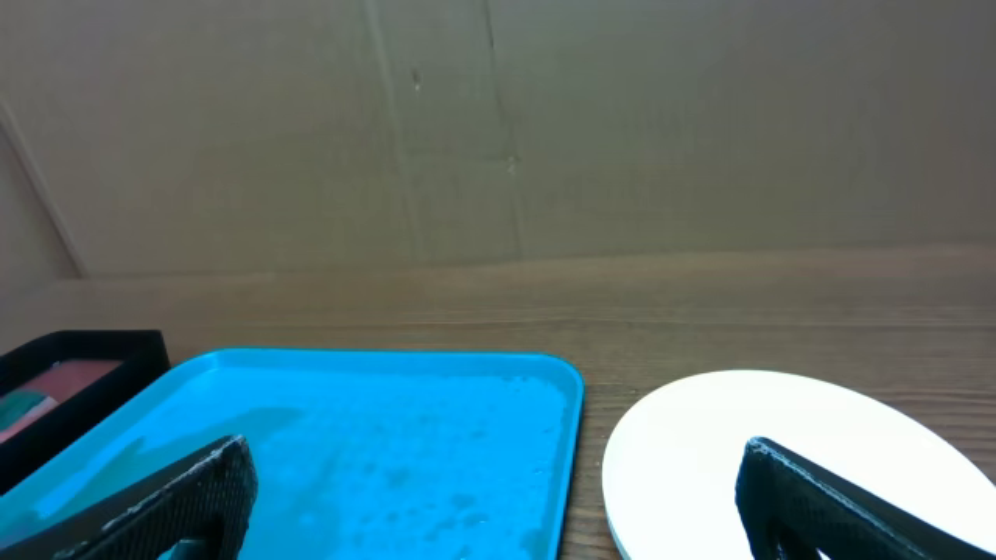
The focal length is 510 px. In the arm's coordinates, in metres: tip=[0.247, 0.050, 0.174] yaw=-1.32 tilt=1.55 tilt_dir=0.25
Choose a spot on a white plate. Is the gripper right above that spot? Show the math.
White plate: pixel (682, 433)
Where the gripper would land: below the image
Gap right in the image ≈ 0.094 m
Gap up in the image ≈ 0.173 m
Image right, in the arm's axes = (cos(yaw), sin(yaw)) = (cos(-1.32), sin(-1.32)) = (0.248, -0.969)
Image up, in the arm's axes = (-sin(yaw), cos(yaw)) = (0.969, 0.248)
Move = gap right × image right + gap up × image up = 0.094 × (0.248, -0.969) + 0.173 × (0.969, 0.248) = (0.191, -0.048) m
Target = tip + move = (0.247, 0.050) + (0.191, -0.048) = (0.438, 0.002) m
Length of the move = √(0.191² + (-0.048)²) = 0.197 m
Lined up (within 0.02 m)? 0.197 ≥ 0.02, so no
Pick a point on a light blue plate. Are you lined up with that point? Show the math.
Light blue plate: pixel (413, 442)
Where the gripper would land: below the image
Gap right in the image ≈ -0.089 m
Gap up in the image ≈ 0.212 m
Image right, in the arm's axes = (cos(yaw), sin(yaw)) = (cos(-1.32), sin(-1.32)) = (0.248, -0.969)
Image up, in the arm's axes = (-sin(yaw), cos(yaw)) = (0.969, 0.248)
Move = gap right × image right + gap up × image up = -0.089 × (0.248, -0.969) + 0.212 × (0.969, 0.248) = (0.183, 0.139) m
Target = tip + move = (0.247, 0.050) + (0.183, 0.139) = (0.430, 0.189) m
Length of the move = √(0.183² + 0.139²) = 0.230 m
Lined up (within 0.02 m)? 0.230 ≥ 0.02, so no
